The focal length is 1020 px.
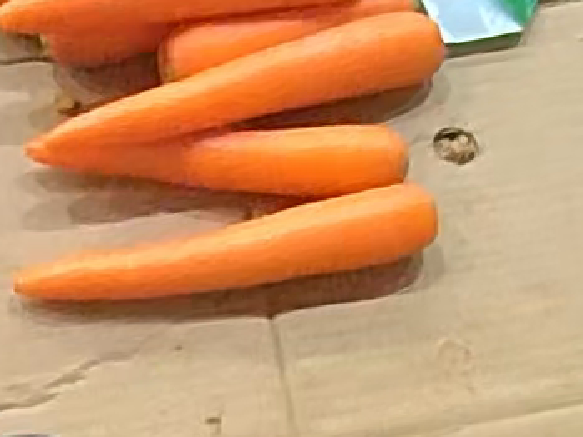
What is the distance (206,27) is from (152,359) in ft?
0.580

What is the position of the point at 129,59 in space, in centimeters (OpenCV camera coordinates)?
(-9.0, -8.9, 56.4)

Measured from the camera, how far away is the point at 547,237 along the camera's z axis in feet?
1.710

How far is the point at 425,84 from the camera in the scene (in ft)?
1.831

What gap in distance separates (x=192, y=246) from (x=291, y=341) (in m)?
0.065

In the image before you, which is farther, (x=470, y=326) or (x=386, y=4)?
(x=386, y=4)

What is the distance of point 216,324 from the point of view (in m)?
0.490

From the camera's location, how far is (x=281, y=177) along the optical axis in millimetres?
520

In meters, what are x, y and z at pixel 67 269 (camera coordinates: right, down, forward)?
(-0.105, 0.024, 0.483)

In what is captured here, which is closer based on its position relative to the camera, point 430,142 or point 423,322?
point 423,322

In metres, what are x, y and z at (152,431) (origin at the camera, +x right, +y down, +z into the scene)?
(-0.062, 0.095, 0.463)

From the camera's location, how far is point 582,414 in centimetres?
46.9

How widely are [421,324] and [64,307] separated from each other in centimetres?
17.1

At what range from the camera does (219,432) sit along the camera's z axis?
1.518 ft

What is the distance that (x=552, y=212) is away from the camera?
529 mm

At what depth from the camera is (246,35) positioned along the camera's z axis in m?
0.543

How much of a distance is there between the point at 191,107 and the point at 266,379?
0.450ft

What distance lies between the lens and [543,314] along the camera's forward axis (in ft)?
1.632

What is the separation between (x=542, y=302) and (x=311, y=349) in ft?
0.386

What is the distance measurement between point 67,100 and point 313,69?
13.5cm
